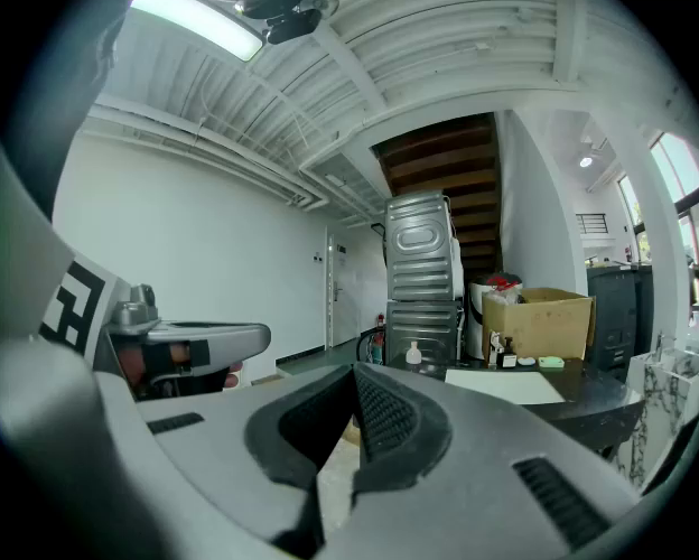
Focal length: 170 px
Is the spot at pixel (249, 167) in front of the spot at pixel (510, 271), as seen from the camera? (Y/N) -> Y
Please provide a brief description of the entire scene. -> A grey gripper with black textured pads occupies the foreground of a fisheye view of an indoor space. Beyond it, a dark table holds a cardboard box, small bottles and a pale flat sheet, with two stacked metallic units nearby. The room has white walls, exposed ceiling pipes, a door, and tall windows on the right.
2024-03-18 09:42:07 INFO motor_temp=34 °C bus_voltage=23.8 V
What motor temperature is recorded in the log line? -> The recorded motor temperature is 34 °C.
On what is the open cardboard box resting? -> On the dark table.
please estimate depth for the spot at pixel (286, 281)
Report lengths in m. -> 2.18 meters
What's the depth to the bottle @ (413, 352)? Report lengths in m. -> 0.78 meters
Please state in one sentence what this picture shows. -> The picture shows a wide-angle view past a grey gripper into a white-walled room with a dark table, stacked metal units and the underside of a staircase.
